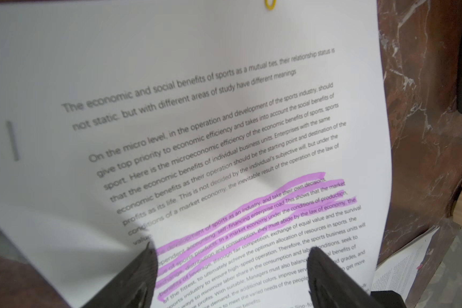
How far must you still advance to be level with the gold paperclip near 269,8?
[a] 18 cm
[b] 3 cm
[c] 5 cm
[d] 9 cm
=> [c] 5 cm
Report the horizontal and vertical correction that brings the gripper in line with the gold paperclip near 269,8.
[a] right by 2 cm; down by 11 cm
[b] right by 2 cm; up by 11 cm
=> [b] right by 2 cm; up by 11 cm
